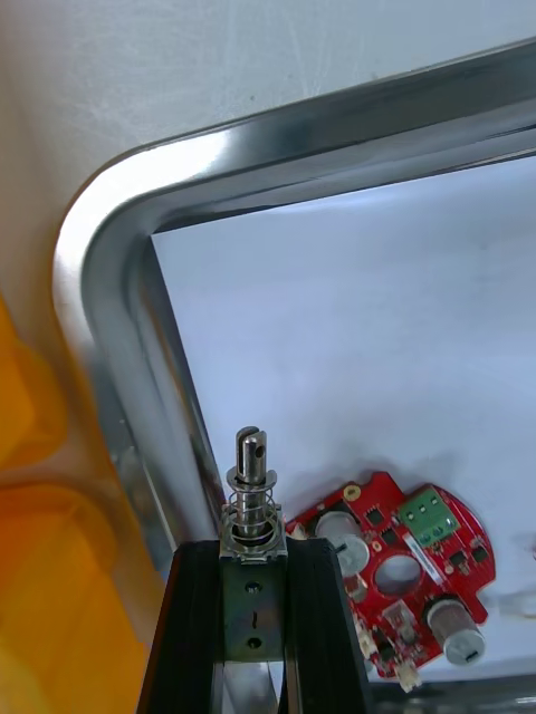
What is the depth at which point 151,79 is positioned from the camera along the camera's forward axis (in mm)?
128

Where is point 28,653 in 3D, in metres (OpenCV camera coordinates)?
(-0.067, 0.090, 0.127)

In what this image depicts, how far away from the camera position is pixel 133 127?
0.132 m

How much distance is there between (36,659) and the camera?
129 millimetres

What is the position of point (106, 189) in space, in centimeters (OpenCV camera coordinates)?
(-3.7, -3.9, 10.8)

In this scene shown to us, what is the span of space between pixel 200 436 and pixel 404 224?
10.0 centimetres

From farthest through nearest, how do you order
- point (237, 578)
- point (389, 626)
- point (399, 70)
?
point (389, 626) → point (399, 70) → point (237, 578)

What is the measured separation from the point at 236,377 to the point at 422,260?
72 mm

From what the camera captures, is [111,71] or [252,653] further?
[111,71]

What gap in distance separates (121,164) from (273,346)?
73 millimetres

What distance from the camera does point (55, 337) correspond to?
0.155 m

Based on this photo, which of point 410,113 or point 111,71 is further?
point 111,71

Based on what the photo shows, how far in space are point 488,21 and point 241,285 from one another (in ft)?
0.329

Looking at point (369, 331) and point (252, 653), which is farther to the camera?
point (369, 331)

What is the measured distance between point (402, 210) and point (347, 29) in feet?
0.172

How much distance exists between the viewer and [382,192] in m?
0.133

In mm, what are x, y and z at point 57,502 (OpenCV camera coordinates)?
(-76, 59, 165)

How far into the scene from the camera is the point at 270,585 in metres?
0.093

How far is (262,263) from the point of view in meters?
0.141

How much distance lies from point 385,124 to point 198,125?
0.059m

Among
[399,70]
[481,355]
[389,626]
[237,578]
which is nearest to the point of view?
[237,578]

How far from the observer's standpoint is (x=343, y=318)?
0.477ft

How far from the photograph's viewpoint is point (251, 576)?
0.305 ft
